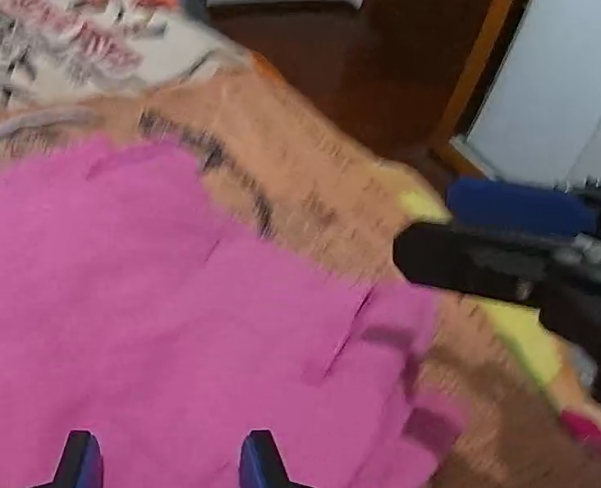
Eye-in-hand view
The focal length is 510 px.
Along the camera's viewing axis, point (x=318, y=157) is 41.0 centimetres out.
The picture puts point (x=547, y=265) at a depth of 11.4 centimetres.
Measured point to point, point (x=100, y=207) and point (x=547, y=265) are 17.6 centimetres apart.
